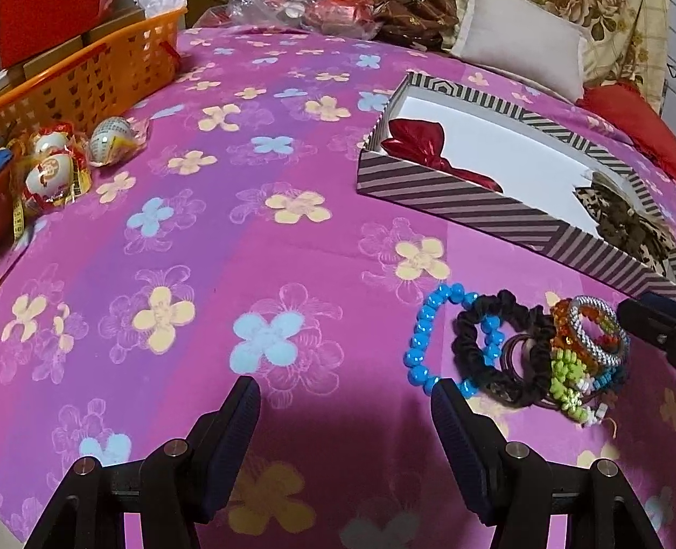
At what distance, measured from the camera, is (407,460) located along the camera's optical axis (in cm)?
13.0

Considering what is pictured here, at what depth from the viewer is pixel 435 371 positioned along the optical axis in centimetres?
15.8

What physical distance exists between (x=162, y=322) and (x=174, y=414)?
0.054 metres

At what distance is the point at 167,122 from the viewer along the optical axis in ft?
0.964

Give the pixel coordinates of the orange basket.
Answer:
(96, 77)

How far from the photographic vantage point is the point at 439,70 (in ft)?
1.595

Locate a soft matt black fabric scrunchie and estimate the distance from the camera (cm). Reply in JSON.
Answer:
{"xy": [473, 352], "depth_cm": 15.2}

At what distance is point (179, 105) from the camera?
1.095 ft

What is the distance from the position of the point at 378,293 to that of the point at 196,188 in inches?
6.33

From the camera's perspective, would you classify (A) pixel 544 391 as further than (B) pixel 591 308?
No

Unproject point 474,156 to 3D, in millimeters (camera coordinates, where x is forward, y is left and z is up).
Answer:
(290, -131, 117)

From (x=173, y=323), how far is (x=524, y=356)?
0.650 feet

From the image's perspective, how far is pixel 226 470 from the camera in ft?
0.245

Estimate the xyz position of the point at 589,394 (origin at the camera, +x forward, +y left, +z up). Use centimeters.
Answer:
(14.6, -15.1, -6.8)

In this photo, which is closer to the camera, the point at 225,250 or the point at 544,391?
the point at 544,391

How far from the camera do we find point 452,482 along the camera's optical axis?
123 mm

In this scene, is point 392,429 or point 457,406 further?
point 392,429

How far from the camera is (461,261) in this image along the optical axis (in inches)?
8.11

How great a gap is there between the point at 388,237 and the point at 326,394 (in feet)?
0.362
